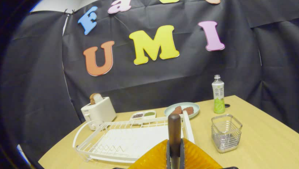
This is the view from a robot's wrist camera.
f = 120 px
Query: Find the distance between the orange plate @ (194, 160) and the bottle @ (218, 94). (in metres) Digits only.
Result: 0.495
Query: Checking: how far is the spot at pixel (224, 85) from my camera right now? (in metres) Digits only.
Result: 0.763
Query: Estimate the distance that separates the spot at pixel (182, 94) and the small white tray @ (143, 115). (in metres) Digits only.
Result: 0.345
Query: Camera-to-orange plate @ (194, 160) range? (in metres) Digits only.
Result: 0.076
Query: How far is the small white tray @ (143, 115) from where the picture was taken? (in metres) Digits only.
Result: 0.682
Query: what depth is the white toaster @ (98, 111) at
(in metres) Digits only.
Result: 0.568
